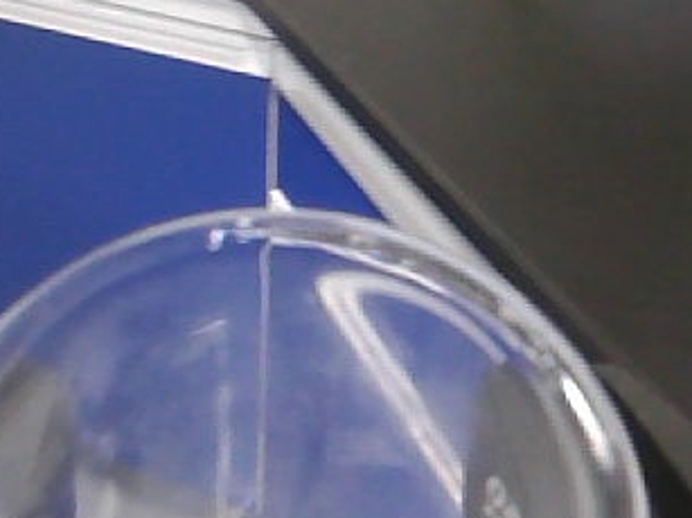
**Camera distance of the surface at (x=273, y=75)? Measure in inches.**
36.6 inches

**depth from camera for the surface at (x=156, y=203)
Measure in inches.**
42.3 inches

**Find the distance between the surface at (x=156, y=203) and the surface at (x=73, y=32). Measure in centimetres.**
19.0 centimetres

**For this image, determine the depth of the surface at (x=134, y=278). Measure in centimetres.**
11.1 centimetres

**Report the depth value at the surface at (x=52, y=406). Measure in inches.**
4.1 inches

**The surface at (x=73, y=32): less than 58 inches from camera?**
Yes

